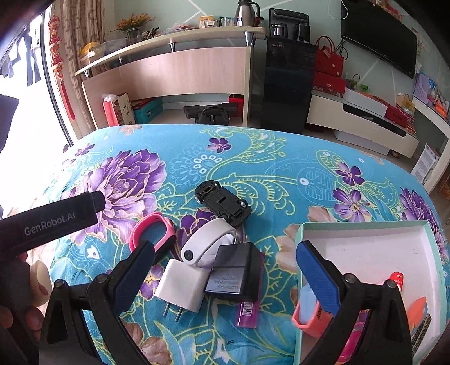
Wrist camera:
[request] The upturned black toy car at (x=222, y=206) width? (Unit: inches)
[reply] 1.4 inches.
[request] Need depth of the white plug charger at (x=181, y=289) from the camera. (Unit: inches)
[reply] 5.1 inches.
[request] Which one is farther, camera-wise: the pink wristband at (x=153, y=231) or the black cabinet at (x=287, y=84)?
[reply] The black cabinet.
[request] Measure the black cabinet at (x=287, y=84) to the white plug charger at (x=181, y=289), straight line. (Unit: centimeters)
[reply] 118.3 centimeters.
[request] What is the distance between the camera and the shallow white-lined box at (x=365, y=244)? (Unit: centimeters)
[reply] 16.3 centimeters.
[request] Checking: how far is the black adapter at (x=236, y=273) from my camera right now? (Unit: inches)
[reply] 5.1 inches.
